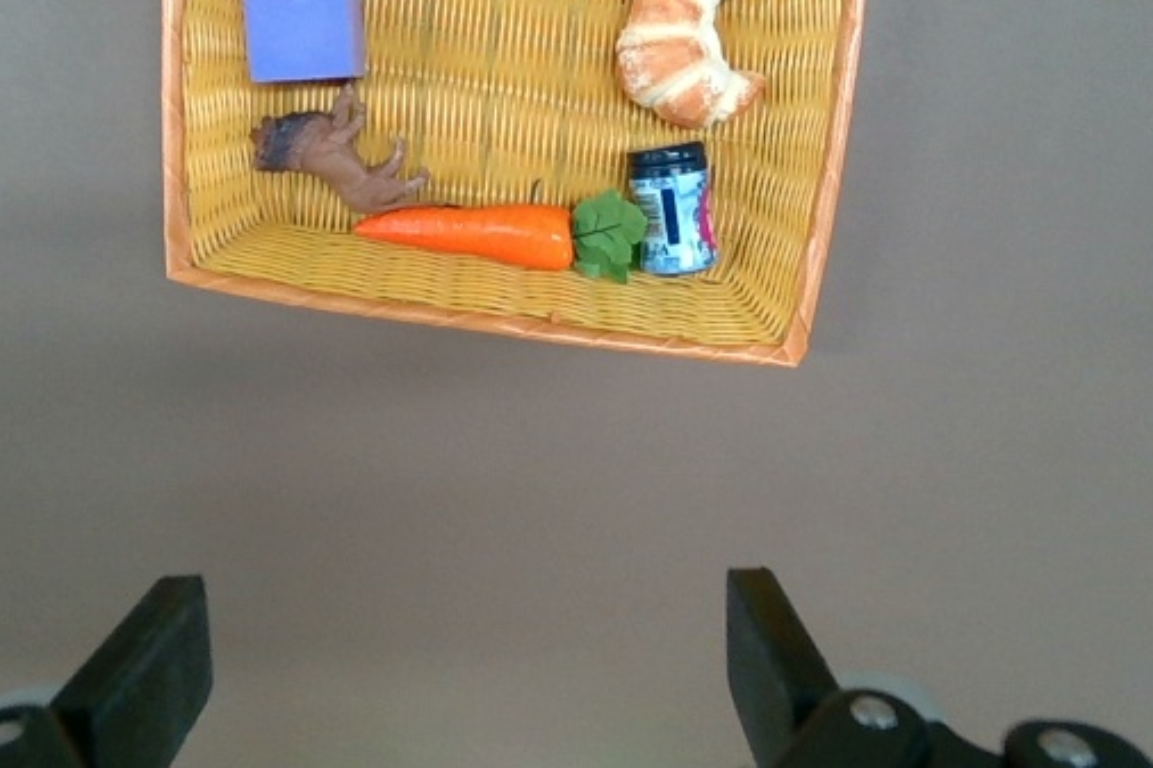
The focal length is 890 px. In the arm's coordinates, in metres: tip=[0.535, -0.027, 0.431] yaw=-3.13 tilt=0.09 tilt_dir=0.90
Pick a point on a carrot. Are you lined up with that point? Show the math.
Carrot: at (527, 235)
Spot straight below the gripper: (542, 243)
Gap right in the picture ≈ -0.009 m
Gap up in the picture ≈ 0.005 m
Picture right, in the arm's axes = (cos(yaw), sin(yaw)) = (cos(-3.13), sin(-3.13)) = (-1.000, -0.012)
Picture up, in the arm's axes = (-sin(yaw), cos(yaw)) = (0.012, -1.000)
Move = gap right × picture right + gap up × picture up = -0.009 × (-1.000, -0.012) + 0.005 × (0.012, -1.000) = (0.009, -0.005) m
Target = tip + move = (0.535, -0.027) + (0.009, -0.005) = (0.544, -0.032) m
Length of the move = √(0.009² + (-0.005)²) = 0.010 m
Lined up (within 0.02 m)? 0.010 < 0.02, so yes
